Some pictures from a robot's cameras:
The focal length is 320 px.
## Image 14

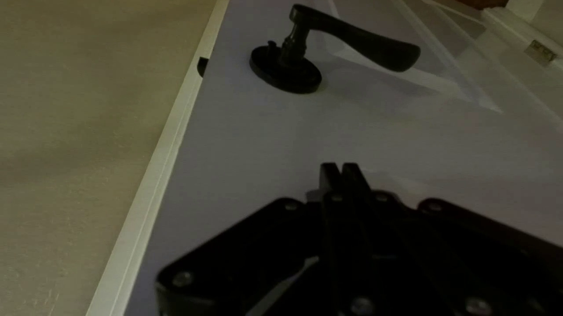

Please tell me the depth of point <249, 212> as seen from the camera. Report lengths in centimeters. 17.1 cm
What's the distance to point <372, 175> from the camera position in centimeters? 21.6 cm
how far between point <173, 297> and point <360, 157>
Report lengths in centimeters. 17.2 cm
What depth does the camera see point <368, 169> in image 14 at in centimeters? 21.9 cm
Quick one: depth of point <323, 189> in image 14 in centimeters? 15.0 cm
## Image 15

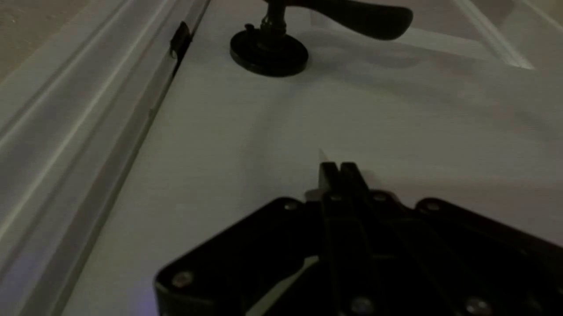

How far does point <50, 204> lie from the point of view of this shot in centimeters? 13.9 cm
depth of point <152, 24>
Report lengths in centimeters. 24.1 cm
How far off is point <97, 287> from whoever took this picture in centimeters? 13.8 cm
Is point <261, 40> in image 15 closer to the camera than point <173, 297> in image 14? no
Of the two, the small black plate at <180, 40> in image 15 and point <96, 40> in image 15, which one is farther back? the small black plate at <180, 40> in image 15
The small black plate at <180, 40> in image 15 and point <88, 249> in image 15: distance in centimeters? 17.0 cm
